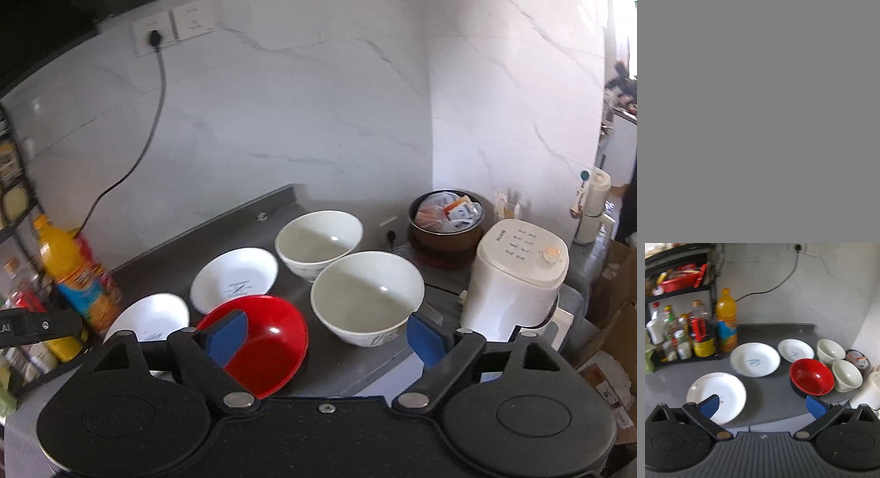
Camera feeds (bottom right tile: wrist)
deeper object, the surface at column 854, row 282 vs the bench @ column 774, row 400: the surface at column 854, row 282
closer to viewer the surface at column 761, row 382 vs the surface at column 711, row 403: the surface at column 711, row 403
the surface at column 684, row 288 depth (from camera): 0.363 metres
camera-nearest of the surface at column 682, row 437 and the surface at column 797, row 282: the surface at column 682, row 437
distance from camera to the surface at column 713, row 456: 0.041 metres
measured distance the surface at column 682, row 437 to the bench @ column 774, row 400: 0.429 metres
3D dist the surface at column 713, row 456 to the surface at column 711, row 403: 0.077 metres
